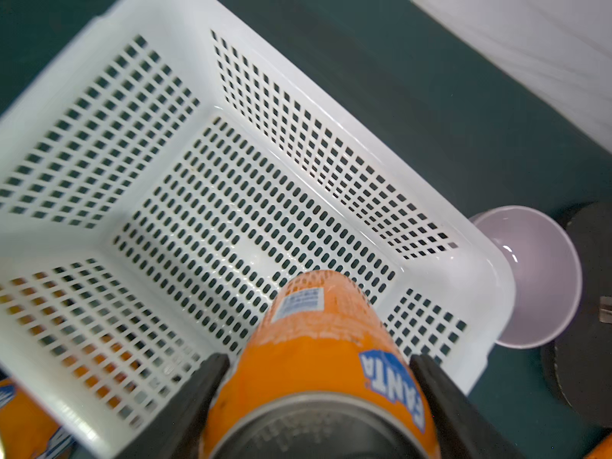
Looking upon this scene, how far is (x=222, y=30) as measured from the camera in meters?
0.18

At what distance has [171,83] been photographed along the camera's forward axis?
0.724 feet

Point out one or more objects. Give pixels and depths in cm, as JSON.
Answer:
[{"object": "pale bowl", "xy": [534, 274], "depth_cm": 25.2}, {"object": "white basket", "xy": [30, 100], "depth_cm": 17.7}, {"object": "orange Fanta can", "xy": [312, 309], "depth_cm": 8.0}]

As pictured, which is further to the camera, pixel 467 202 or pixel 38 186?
pixel 467 202

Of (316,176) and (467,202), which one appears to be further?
(467,202)

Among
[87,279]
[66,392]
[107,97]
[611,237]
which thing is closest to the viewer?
[66,392]

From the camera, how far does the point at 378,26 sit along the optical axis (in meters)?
0.30

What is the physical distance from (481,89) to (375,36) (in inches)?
5.48

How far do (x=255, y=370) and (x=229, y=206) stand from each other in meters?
0.24

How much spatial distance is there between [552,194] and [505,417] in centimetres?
23.8

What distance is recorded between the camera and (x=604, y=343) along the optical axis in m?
0.26

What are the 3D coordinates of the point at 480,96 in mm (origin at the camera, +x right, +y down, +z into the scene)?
(207, -148, 297)

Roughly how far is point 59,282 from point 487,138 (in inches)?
17.56

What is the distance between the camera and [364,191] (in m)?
0.24

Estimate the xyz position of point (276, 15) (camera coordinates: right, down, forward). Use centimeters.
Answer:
(-3.5, -23.9, 30.5)

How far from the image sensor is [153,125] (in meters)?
0.24

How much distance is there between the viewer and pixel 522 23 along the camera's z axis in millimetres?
263

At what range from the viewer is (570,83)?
276 mm
